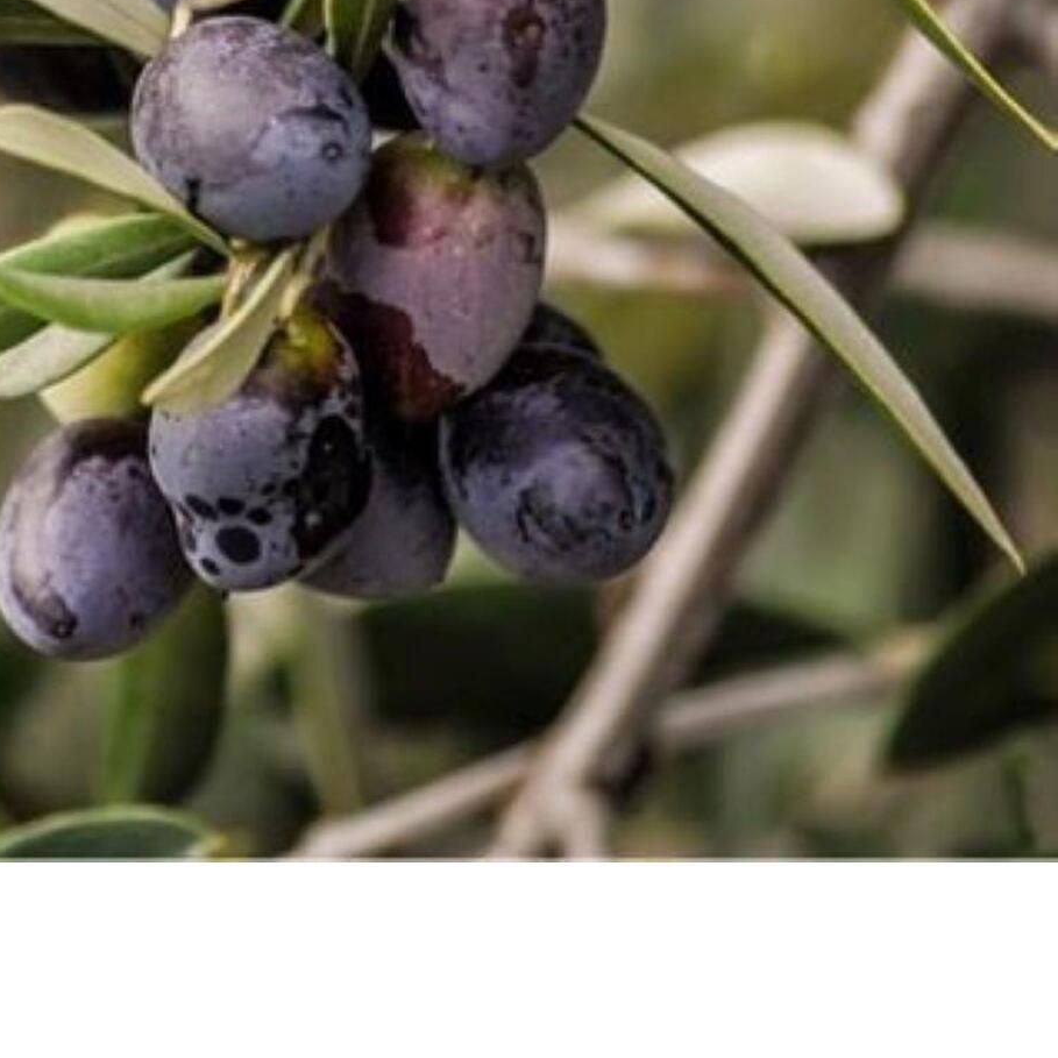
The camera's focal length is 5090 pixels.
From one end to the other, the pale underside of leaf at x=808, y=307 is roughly 5.0 cm.
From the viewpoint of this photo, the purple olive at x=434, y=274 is 39.3 cm away.
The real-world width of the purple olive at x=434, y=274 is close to 1.7 cm.
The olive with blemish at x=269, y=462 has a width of 1.7 cm.
